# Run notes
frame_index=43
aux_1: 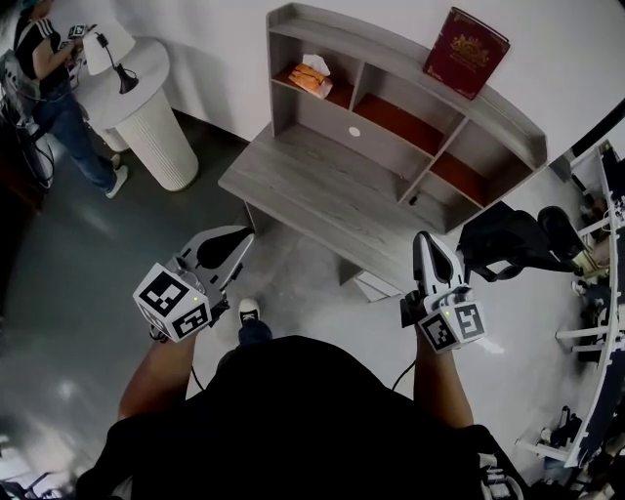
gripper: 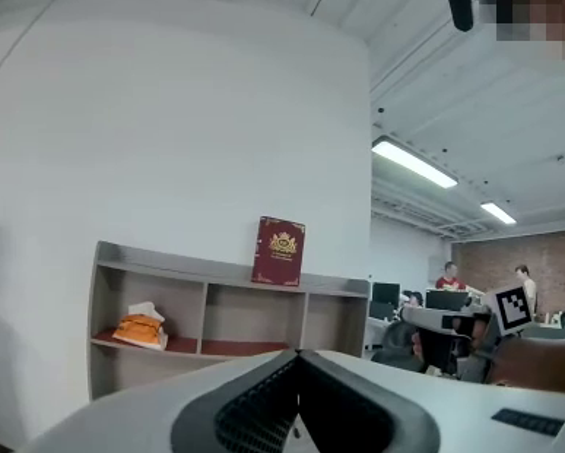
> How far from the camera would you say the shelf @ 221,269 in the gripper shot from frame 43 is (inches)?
Roughly 28.2 inches.
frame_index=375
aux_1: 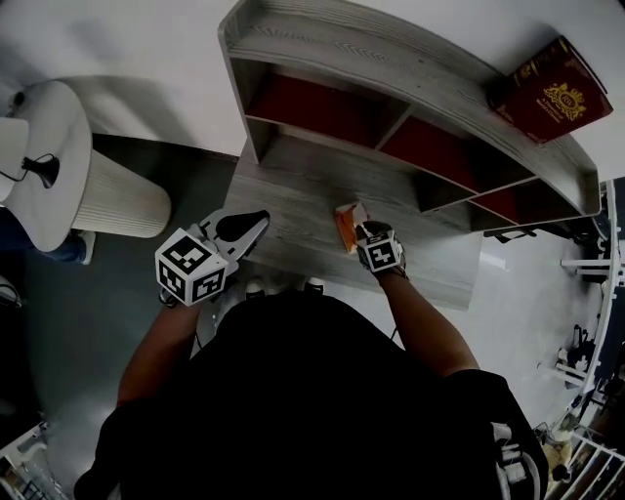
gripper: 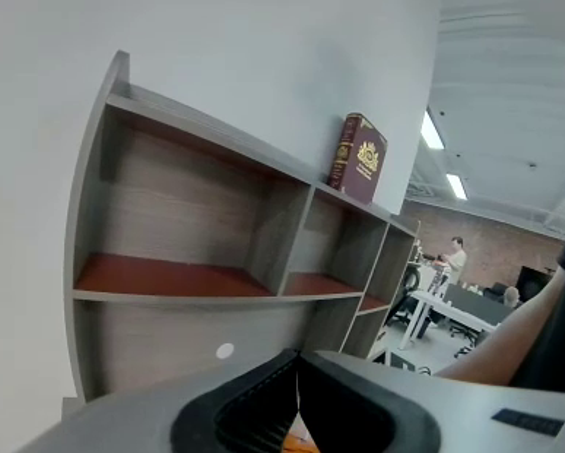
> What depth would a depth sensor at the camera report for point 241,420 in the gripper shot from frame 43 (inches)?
Roughly 2.4 inches.
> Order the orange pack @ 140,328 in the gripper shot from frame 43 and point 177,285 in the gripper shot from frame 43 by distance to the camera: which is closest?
The orange pack @ 140,328 in the gripper shot from frame 43.
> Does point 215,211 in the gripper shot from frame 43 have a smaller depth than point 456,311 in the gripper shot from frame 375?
Yep.
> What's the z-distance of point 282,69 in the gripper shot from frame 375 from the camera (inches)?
Roughly 16.3 inches.
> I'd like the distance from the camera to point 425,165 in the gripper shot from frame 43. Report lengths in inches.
Roughly 71.7 inches.
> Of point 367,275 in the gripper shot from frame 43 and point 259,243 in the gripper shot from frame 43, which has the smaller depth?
Point 259,243 in the gripper shot from frame 43.
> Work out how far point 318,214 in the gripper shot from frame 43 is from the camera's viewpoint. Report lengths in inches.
Roughly 34.8 inches.
